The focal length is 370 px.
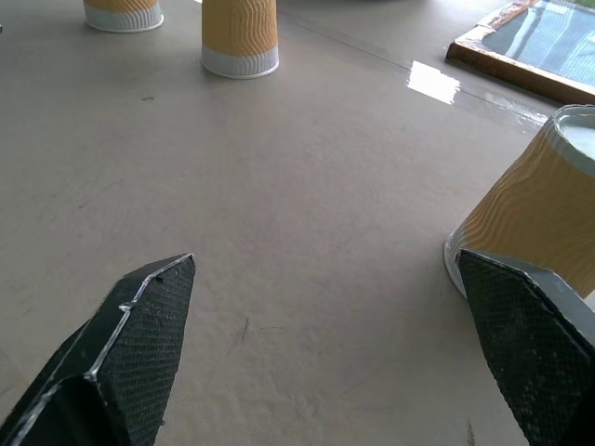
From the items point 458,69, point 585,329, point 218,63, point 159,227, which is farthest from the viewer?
point 458,69

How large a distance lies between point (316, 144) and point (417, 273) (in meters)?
0.12

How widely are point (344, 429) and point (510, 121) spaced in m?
0.28

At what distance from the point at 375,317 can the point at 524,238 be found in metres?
0.07

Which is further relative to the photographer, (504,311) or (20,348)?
(20,348)

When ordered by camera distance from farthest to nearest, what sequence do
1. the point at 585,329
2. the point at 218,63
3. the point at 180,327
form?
the point at 218,63
the point at 180,327
the point at 585,329

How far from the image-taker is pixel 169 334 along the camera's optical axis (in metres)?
0.08

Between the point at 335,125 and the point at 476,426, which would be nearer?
the point at 476,426

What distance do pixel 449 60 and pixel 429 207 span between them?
0.767ft

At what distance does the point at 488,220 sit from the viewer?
173 mm

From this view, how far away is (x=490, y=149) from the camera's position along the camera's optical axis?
10.71 inches

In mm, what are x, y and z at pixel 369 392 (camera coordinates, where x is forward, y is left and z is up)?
(147, -31, -69)

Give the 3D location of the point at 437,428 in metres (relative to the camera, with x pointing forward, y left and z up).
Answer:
(0.140, -0.056, -0.080)

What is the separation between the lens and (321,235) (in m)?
0.20

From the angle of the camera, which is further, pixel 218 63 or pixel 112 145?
pixel 218 63

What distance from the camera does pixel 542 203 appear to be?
14.9cm

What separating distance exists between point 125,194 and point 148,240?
3.9cm

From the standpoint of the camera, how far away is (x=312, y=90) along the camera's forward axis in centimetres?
30.9

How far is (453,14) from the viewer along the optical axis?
1.547 ft

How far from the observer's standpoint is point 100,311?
6.6 cm

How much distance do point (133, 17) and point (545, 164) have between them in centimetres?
36.6

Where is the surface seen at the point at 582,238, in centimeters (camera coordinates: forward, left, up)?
(14.2, -11.4, -0.6)

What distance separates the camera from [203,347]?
0.507 feet
